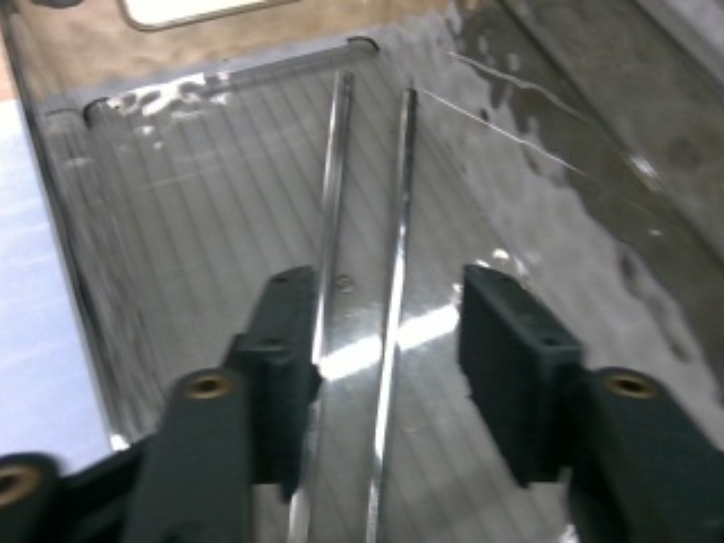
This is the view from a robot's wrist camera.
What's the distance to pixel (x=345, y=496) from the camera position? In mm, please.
162
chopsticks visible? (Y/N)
Y.
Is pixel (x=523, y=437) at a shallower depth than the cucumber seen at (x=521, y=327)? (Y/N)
Not visible.
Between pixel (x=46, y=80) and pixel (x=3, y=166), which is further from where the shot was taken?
pixel (x=3, y=166)
